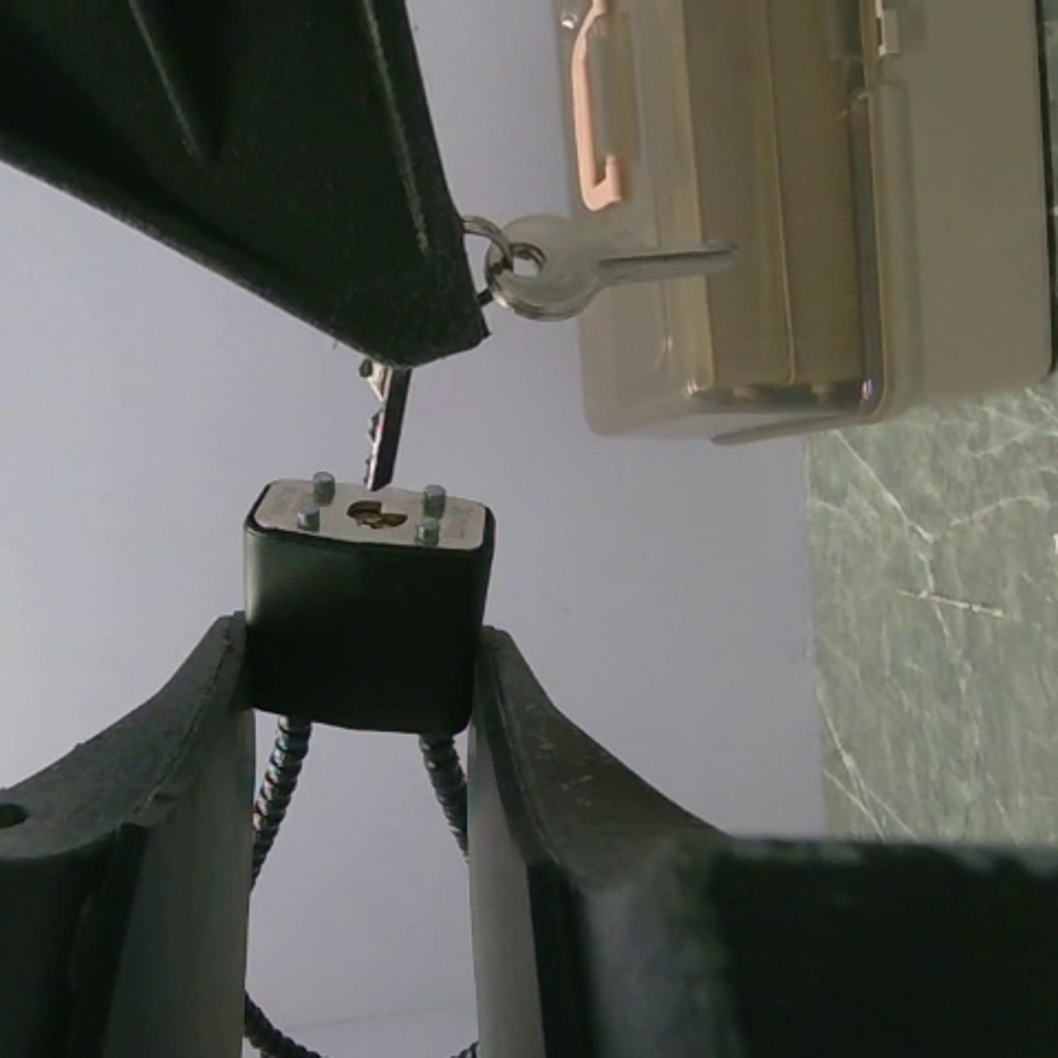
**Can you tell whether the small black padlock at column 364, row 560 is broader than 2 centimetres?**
yes

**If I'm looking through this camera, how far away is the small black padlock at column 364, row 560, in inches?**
It's roughly 4.9 inches from the lens.

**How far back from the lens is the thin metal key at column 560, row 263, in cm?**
11.9 centimetres.

